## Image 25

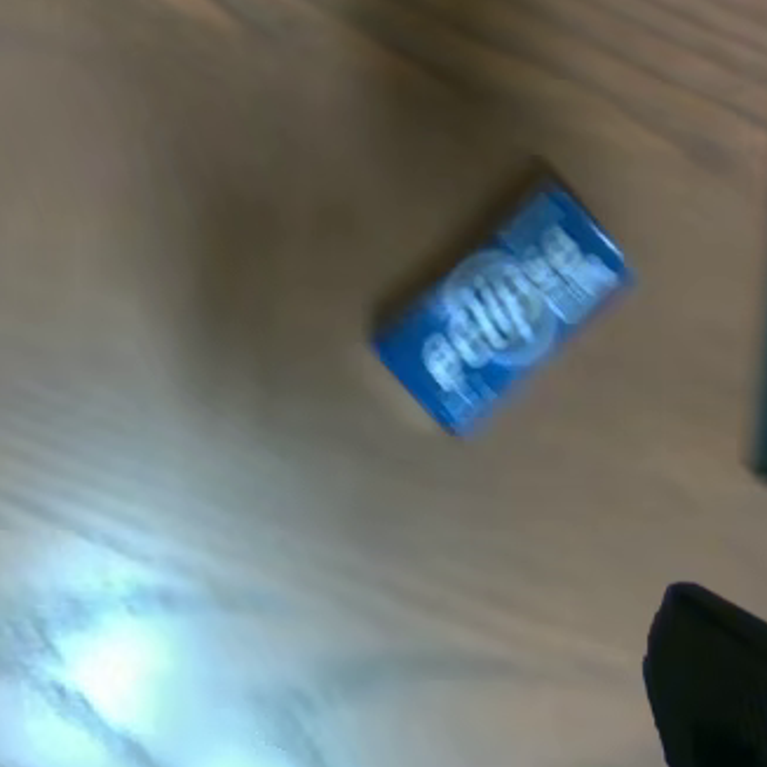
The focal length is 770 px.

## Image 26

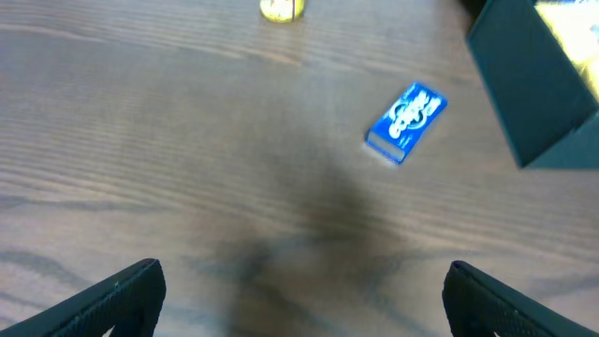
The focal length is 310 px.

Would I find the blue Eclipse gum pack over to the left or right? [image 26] Right
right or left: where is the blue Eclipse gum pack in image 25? Right
